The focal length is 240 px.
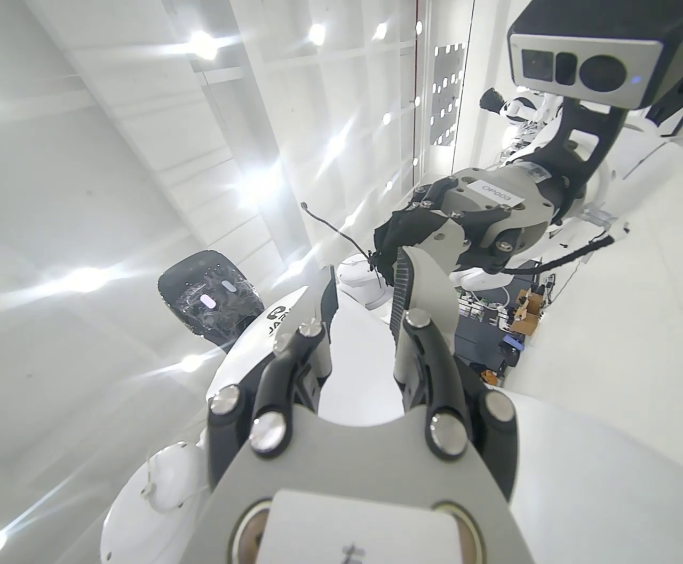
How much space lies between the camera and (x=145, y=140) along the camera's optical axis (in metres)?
3.133

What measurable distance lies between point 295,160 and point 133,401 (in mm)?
4637

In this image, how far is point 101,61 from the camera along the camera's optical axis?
8.861 feet

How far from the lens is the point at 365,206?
622.4 cm

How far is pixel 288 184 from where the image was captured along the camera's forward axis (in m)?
4.669

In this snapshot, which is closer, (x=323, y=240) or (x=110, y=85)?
(x=110, y=85)

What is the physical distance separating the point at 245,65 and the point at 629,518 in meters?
5.200

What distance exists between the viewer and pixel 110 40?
2.715 meters

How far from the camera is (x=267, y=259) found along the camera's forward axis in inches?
189.62

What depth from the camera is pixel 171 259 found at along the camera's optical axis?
3587 millimetres

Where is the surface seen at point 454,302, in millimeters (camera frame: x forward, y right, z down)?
(91, 35, 15)

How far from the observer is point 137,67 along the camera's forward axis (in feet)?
9.637

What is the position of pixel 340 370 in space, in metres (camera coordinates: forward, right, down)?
(0.330, -0.030, 0.148)

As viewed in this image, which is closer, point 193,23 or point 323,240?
point 193,23

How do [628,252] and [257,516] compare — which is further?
[628,252]

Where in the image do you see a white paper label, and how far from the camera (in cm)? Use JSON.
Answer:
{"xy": [496, 193], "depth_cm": 16.3}

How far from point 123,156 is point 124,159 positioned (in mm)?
37

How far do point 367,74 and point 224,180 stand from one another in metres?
3.924
